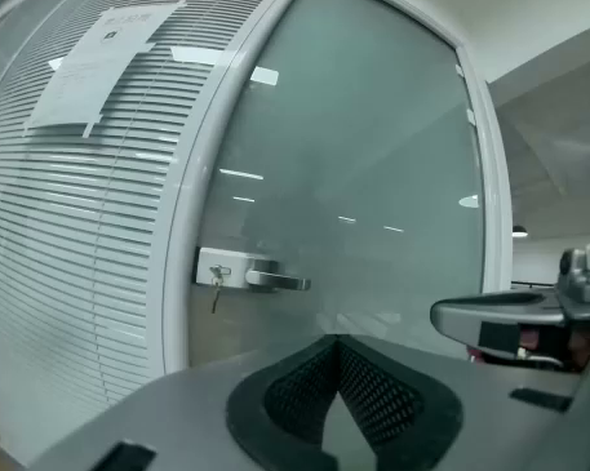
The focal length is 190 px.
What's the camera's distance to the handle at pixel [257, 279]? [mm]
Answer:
Roughly 335 mm.
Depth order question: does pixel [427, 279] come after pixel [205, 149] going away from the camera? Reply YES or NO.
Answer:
YES.
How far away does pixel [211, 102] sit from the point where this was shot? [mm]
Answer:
Roughly 340 mm.
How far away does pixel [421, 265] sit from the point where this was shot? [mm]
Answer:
Roughly 473 mm.
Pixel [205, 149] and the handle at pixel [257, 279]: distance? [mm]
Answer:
Roughly 255 mm.
